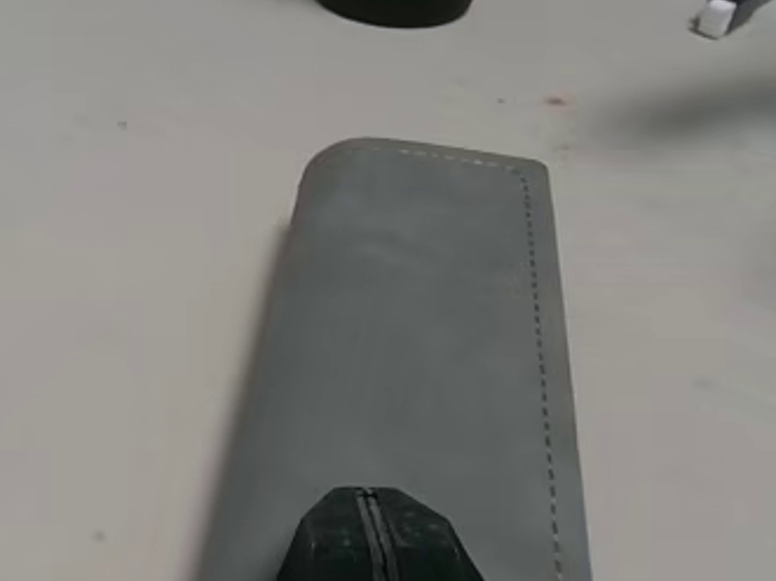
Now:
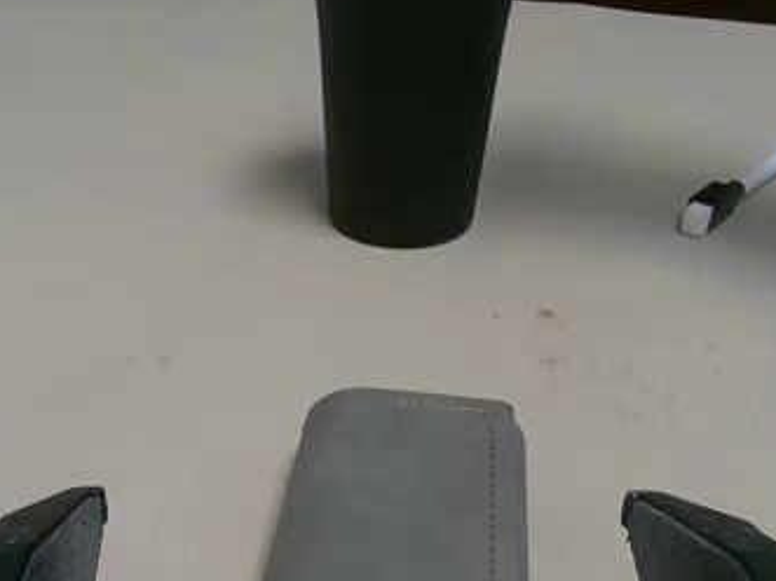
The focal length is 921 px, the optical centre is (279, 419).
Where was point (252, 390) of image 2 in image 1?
[230, 158]
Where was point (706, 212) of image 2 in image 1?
[728, 9]
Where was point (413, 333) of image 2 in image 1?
[411, 112]
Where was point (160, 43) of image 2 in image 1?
out of view
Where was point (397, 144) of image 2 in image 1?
out of view
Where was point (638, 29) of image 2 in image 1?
out of view
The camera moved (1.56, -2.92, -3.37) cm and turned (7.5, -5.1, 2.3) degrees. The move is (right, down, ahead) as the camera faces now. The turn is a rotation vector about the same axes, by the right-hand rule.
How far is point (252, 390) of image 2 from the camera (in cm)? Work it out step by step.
In image 1: (230, 158)
Lens distortion: small
With the camera's turn undone = (230, 158) rotated by (-7.5, 5.1, -2.3) degrees = (305, 285)
Disparity in y = 285 − 390 = -105 px
Pixels from centre = 285 − 419 = -134 px
Depth = (focal length × move down − pixels from centre × move ahead) / disparity = (921 × (-2.92) − (-134) × (-3.37)) / (-105) = (-2689.32 − 451.58) / (-105) = -3140.9 / (-105) = 29.9 cm
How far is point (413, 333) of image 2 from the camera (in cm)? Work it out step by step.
In image 1: (411, 112)
Lens distortion: small
With the camera's turn undone = (411, 112) rotated by (-7.5, 5.1, -2.3) degrees = (480, 231)
Disparity in y = 231 − 333 = -102 px
Pixels from centre = 231 − 419 = -188 px
Depth = (focal length × move down − pixels from centre × move ahead) / disparity = (921 × (-2.92) − (-188) × (-3.37)) / (-102) = (-2689.32 − 633.56) / (-102) = -3322.88 / (-102) = 32.6 cm
